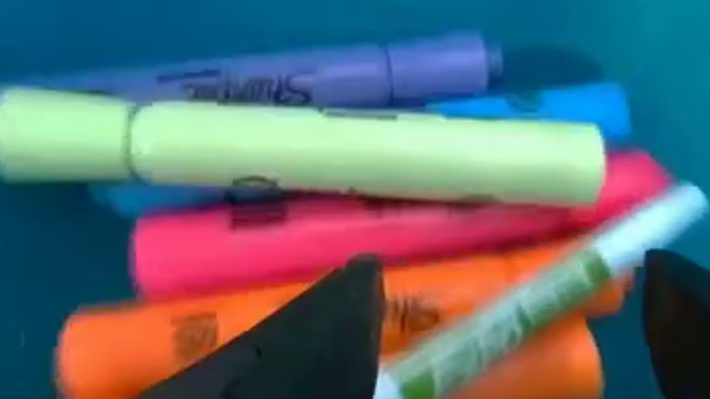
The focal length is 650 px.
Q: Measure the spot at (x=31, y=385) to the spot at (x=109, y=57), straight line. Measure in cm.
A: 7.1 centimetres
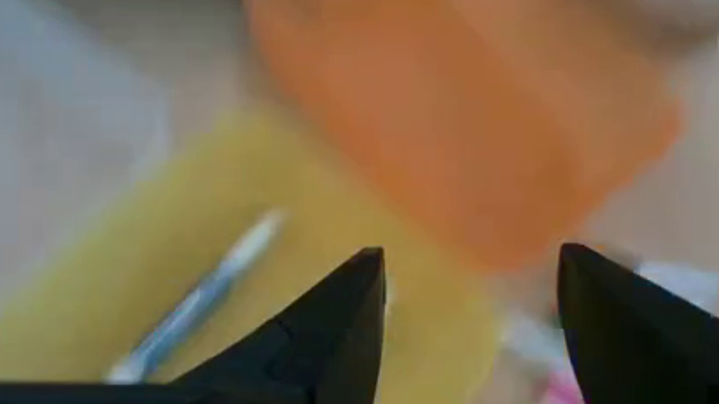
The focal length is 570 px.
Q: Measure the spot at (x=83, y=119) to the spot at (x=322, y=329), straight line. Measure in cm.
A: 22.9 centimetres
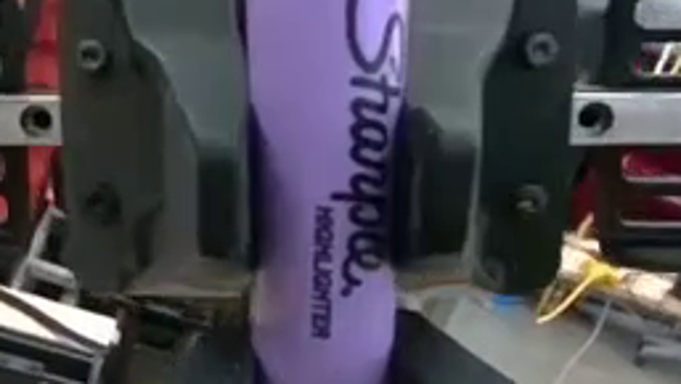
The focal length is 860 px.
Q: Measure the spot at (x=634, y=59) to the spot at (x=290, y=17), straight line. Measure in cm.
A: 10.6 centimetres
